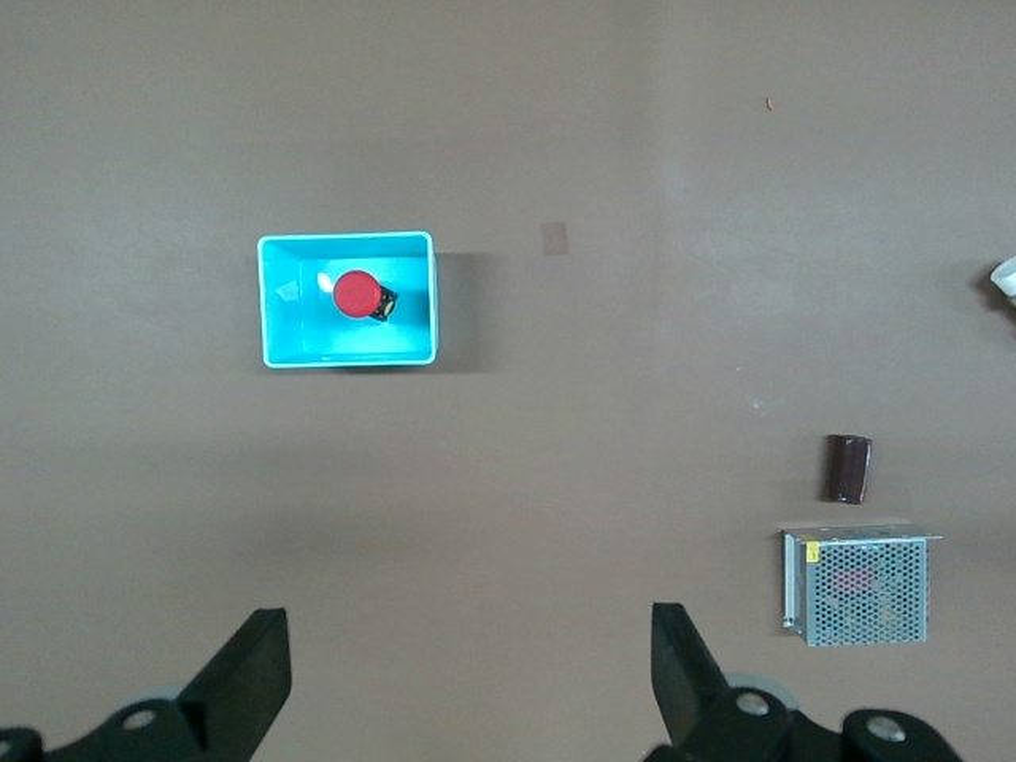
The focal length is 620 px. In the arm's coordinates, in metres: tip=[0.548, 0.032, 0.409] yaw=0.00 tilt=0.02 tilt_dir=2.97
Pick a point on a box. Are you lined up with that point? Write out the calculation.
Box: at (286, 319)
Going straight down, the gripper lands at: (513, 416)
Gap right in the image ~ -0.199 m
Gap up in the image ~ 0.094 m
Image right, in the arm's axes = (cos(yaw), sin(yaw)) = (cos(0.00), sin(0.00)) = (1.000, 0.000)
Image up, in the arm's axes = (-sin(yaw), cos(yaw)) = (0.000, 1.000)
Move = gap right * image right + gap up * image up = -0.199 * (1.000, 0.000) + 0.094 * (0.000, 1.000) = (-0.199, 0.094) m
New position = tip + move = (0.548, 0.032) + (-0.199, 0.094) = (0.349, 0.126) m
Distance to move = sqrt((-0.199)**2 + 0.094**2) = 0.220 m
Lined up (within 0.02 m)? 0.220 >= 0.02, so no
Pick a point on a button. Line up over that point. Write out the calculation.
Button: at (357, 291)
Going straight down, the gripper lands at: (513, 416)
Gap right in the image ~ -0.121 m
Gap up in the image ~ 0.114 m
Image right, in the arm's axes = (cos(yaw), sin(yaw)) = (cos(0.00), sin(0.00)) = (1.000, 0.000)
Image up, in the arm's axes = (-sin(yaw), cos(yaw)) = (0.000, 1.000)
Move = gap right * image right + gap up * image up = -0.121 * (1.000, 0.000) + 0.114 * (0.000, 1.000) = (-0.121, 0.114) m
New position = tip + move = (0.548, 0.032) + (-0.121, 0.114) = (0.427, 0.146) m
Distance to move = sqrt((-0.121)**2 + 0.114**2) = 0.166 m
Lined up to begin with (within 0.02 m)? 0.166 >= 0.02, so no
